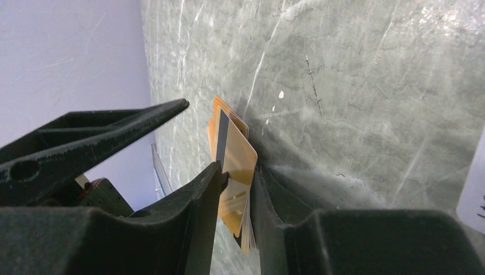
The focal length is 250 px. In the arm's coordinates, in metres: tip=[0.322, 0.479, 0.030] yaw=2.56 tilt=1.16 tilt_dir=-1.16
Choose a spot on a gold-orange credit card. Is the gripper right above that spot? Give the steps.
Gold-orange credit card: at (236, 154)
Spot straight below the gripper: (244, 165)
Offset right in the image ≈ -0.010 m
Offset up in the image ≈ 0.003 m
Image right, in the arm's axes = (cos(yaw), sin(yaw)) = (cos(2.56), sin(2.56)) = (-0.836, 0.549)
Image up, in the arm's axes = (-sin(yaw), cos(yaw)) = (-0.549, -0.836)
Move = offset right · image right + offset up · image up = -0.010 · (-0.836, 0.549) + 0.003 · (-0.549, -0.836) = (0.007, -0.008) m
Goal = tip + move = (0.322, 0.479) + (0.007, -0.008) = (0.329, 0.471) m
Length of the move = √(0.007² + (-0.008)²) = 0.011 m
Lined up (within 0.02 m)? 0.011 < 0.02, so yes
